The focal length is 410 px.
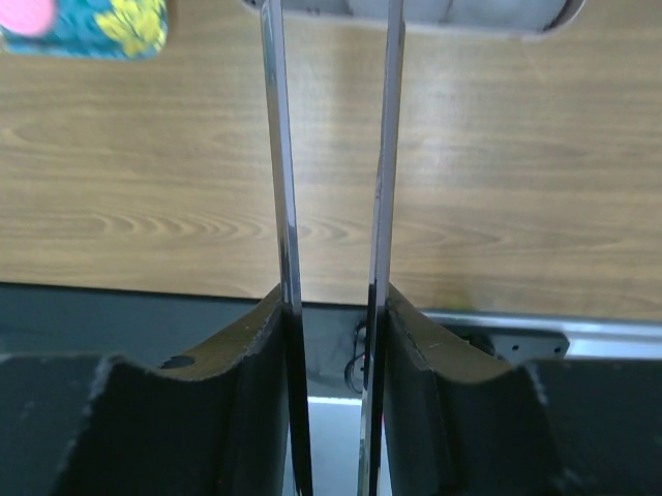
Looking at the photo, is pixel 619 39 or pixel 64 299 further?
pixel 64 299

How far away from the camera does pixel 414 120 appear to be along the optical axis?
0.939 ft

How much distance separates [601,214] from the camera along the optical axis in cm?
32.1

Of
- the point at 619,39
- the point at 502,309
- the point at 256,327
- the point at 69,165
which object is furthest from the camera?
the point at 502,309

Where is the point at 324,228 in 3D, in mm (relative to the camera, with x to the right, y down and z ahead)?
(-9, -18, 335)

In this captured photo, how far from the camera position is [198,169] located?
0.311 m

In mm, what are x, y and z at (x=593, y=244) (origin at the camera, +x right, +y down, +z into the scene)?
(216, -6, 336)

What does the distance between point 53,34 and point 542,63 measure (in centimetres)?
32.0

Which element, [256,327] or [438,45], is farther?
[438,45]

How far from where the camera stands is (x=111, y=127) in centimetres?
29.5

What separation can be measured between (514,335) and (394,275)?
0.127 metres

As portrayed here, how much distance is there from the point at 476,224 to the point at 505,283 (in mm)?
69

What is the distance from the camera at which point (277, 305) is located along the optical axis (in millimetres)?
116

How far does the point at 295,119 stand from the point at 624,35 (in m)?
0.219

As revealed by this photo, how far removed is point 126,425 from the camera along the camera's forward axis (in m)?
0.040

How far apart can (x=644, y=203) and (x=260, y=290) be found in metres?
0.326

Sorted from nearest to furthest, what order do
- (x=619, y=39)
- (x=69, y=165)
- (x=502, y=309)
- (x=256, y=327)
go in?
(x=256, y=327) → (x=619, y=39) → (x=69, y=165) → (x=502, y=309)

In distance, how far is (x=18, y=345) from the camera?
406 millimetres

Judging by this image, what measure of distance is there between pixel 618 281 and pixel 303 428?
1.159 ft

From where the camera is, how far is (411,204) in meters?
0.321

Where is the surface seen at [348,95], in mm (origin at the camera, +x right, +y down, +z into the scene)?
(9, -108, 279)

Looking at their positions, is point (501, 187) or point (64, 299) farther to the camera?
point (64, 299)

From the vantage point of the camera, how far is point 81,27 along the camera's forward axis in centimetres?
25.6
